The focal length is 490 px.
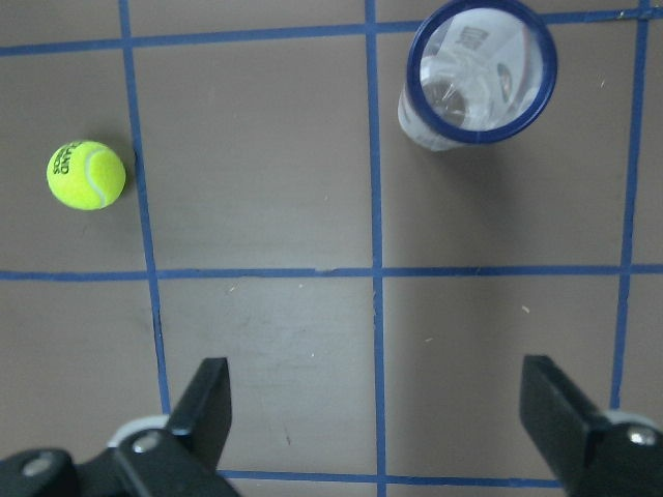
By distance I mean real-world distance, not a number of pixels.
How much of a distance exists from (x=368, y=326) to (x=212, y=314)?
6.49 inches

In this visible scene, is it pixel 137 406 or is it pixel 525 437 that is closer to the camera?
pixel 525 437

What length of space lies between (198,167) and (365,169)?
0.167 meters

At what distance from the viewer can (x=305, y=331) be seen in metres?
0.508

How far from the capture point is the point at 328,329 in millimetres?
506

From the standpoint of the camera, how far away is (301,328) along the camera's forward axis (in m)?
0.508

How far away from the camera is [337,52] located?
0.453 metres

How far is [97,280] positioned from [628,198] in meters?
0.540

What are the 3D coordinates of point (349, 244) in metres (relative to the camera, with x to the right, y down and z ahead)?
(0.010, -0.002, 0.486)

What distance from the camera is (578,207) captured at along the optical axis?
460mm

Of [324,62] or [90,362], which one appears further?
[90,362]

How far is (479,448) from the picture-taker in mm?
516

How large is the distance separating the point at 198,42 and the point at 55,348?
1.200 feet

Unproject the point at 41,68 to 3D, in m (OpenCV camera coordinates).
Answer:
(-0.297, -0.177, 0.480)

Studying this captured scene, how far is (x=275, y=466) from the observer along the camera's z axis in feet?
1.780

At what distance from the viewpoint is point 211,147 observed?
18.91 inches

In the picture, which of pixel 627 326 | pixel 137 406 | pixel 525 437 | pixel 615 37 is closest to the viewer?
pixel 615 37
